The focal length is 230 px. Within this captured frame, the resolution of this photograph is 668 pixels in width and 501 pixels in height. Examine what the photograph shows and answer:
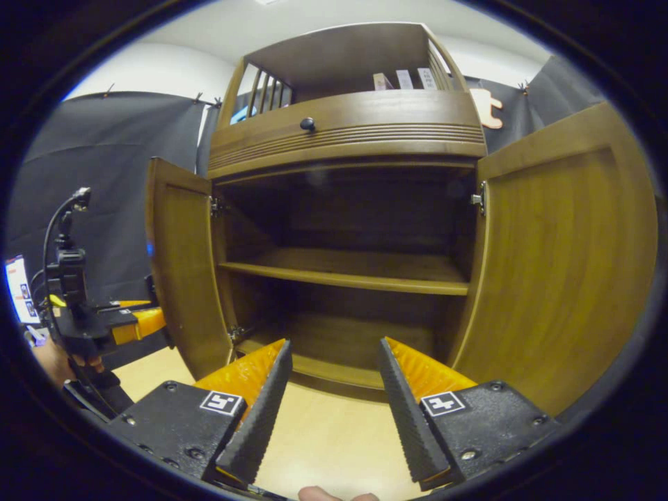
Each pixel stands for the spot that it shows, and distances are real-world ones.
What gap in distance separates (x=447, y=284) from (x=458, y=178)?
9.65 inches

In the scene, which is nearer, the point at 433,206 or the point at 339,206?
the point at 433,206

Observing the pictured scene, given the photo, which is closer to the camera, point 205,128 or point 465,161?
point 465,161

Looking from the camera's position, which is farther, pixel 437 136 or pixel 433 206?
pixel 433 206

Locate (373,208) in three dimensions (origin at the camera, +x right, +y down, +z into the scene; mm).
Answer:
(110, -134, 609)

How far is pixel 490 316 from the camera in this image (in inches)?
8.74

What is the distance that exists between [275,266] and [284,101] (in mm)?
794

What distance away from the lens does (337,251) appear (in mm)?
600

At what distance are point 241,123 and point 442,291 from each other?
0.536 metres

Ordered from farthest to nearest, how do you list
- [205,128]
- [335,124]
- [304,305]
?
[205,128], [304,305], [335,124]

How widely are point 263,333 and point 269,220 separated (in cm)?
38.2

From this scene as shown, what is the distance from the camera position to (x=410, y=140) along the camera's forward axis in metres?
0.280

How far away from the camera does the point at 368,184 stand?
0.597 metres

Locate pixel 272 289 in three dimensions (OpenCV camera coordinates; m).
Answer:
(-0.197, 0.139, 0.683)

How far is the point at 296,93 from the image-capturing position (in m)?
0.713

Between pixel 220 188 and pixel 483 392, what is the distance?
21.96 inches

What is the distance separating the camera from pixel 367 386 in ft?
1.413

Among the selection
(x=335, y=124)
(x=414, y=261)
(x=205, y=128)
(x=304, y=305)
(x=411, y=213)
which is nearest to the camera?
(x=335, y=124)

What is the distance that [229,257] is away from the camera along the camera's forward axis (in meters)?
0.498

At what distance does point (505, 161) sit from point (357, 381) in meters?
0.558

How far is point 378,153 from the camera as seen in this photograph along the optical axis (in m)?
0.299

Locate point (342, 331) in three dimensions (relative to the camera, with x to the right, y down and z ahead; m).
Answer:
(0.027, 0.288, 0.657)

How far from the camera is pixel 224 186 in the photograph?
447 mm
